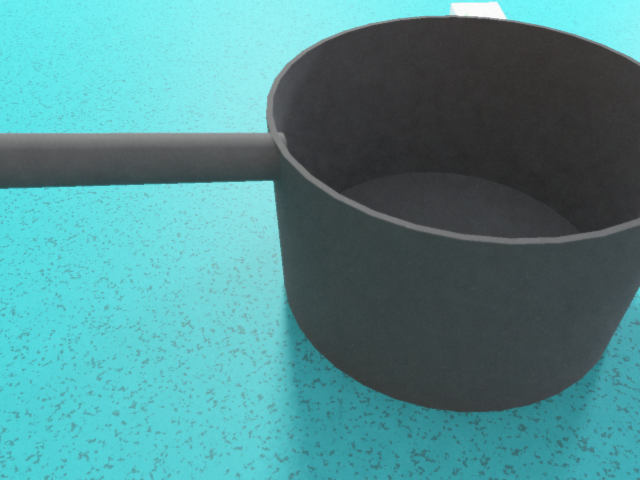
distance from the spot at pixel (245, 253) to the pot at (431, 161) is roughly 14.8 cm
The 3D distance between the spot at pixel (585, 29) and the spot at pixel (307, 120) comes to 40.4 cm.
The estimated distance from the spot at pixel (550, 139) to the spot at pixel (581, 453) is 19.2 cm.
The depth of the pot at (431, 161) is 43.1 cm.
The spot at pixel (585, 29) has a depth from the camera of 61.7 cm.
In camera coordinates, the spot at pixel (581, 453) has a depth of 28.3 cm.
How much farther the spot at pixel (425, 123) is than the spot at pixel (307, 120) from the camera: 5.4 cm.
